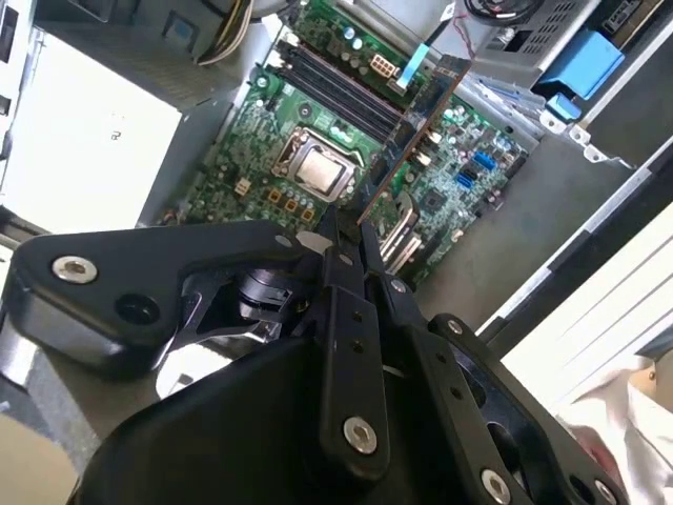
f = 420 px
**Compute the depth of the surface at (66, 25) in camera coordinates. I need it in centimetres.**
23.4 cm

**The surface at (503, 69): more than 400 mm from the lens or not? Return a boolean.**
false

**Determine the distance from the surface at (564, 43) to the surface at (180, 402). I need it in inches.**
10.1 in

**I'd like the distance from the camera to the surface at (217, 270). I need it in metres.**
0.091 m

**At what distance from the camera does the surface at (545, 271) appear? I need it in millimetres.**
266 mm

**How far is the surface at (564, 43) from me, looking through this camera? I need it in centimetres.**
22.3 cm

